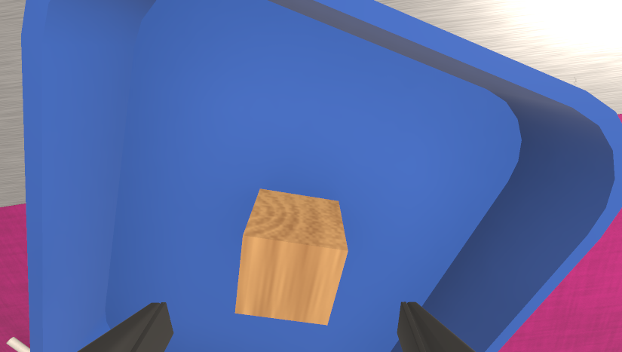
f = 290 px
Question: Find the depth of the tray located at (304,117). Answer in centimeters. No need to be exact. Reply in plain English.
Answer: 11 cm or so.

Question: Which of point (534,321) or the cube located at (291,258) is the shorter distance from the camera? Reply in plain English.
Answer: Should be the cube located at (291,258).

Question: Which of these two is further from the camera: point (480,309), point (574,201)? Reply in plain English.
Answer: Point (480,309) is further away.

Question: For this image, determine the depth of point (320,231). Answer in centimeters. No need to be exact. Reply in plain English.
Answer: Approximately 10 cm.

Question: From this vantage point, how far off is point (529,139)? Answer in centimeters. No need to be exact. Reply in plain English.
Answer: Somewhere near 11 cm.

